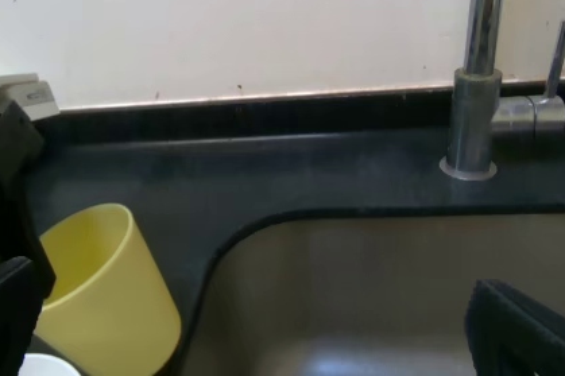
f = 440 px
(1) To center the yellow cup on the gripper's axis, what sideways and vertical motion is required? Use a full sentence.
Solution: To point right at the yellow cup, I need to shift 7.1 cm left and 10.4 cm down.
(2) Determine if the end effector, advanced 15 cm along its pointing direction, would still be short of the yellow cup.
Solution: No.
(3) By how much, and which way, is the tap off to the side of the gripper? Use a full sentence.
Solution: Relative to the jaws, the side-to-side position of the tap is 19.1 cm right.
